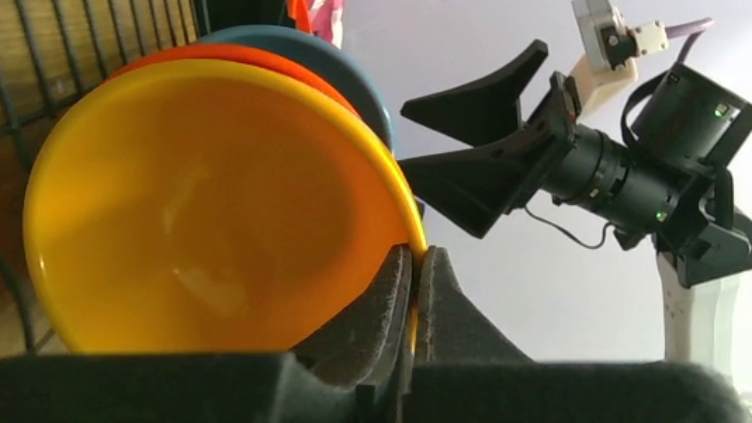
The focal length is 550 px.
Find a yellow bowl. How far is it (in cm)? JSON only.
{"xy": [212, 207], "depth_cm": 16.9}
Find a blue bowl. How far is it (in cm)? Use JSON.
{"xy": [307, 49], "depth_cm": 24.8}
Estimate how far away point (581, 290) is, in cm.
89.0
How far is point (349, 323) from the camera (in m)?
0.09
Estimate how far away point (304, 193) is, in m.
0.17
